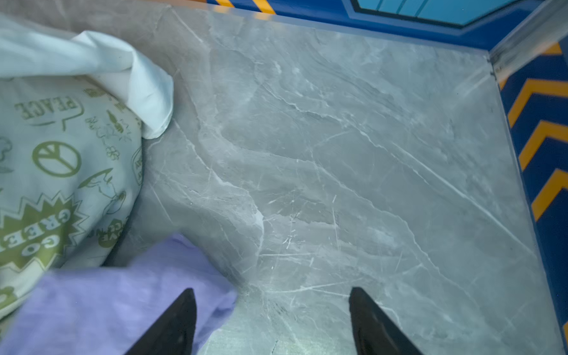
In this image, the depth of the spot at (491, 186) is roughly 0.333 m.
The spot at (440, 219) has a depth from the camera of 0.307 m.
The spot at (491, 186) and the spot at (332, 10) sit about 0.382 m from each other.
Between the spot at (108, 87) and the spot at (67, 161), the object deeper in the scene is the spot at (108, 87).
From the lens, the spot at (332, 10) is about 0.410 m away.
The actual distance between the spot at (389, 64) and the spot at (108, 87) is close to 0.429 m.
